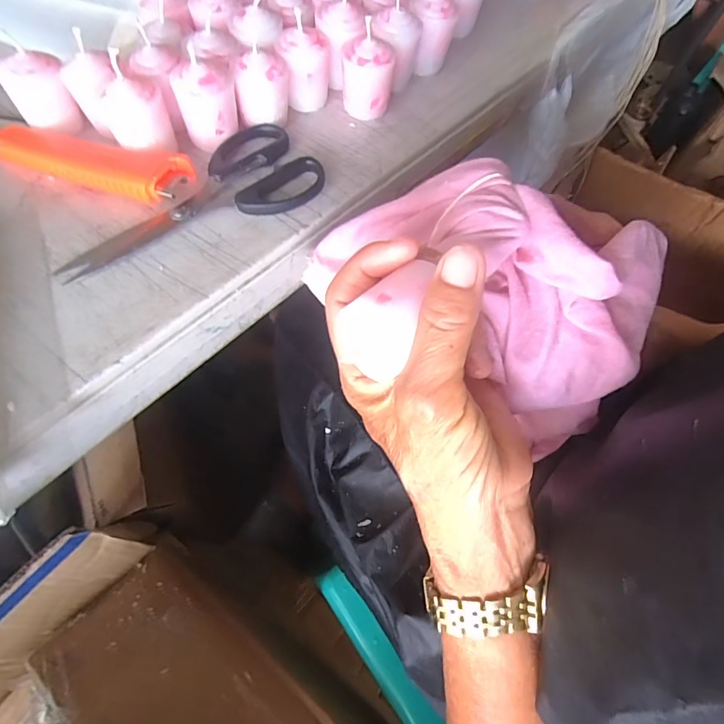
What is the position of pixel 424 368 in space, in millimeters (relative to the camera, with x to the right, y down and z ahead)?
(22, 2, 152)

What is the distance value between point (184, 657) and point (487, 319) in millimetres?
370

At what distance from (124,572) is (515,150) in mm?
586

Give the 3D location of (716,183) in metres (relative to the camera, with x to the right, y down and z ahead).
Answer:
(0.972, -0.489, 1.189)

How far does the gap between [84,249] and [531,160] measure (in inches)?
18.90

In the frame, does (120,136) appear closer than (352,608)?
Yes

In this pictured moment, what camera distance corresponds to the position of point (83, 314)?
244 millimetres

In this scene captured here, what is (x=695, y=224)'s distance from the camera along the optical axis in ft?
2.023

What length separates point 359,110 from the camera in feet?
1.070

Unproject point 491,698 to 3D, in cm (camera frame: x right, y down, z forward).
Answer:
(5.2, 13.5, 17.5)

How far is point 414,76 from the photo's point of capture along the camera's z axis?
357 millimetres

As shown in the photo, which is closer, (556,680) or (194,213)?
(556,680)

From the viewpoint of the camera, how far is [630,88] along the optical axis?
52.9 centimetres

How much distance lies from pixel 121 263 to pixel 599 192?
2.136 ft

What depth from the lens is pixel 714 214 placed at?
0.590 metres

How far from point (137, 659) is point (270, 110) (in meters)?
0.436

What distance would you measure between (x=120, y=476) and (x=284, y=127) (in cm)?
41.3

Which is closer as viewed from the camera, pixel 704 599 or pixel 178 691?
pixel 704 599

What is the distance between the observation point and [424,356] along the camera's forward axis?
15.3 centimetres

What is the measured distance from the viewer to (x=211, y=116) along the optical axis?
284 mm

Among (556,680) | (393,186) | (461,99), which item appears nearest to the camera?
(556,680)

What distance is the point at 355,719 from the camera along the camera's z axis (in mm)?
389

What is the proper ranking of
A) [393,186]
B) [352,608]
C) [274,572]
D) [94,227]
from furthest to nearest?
[274,572] → [352,608] → [393,186] → [94,227]
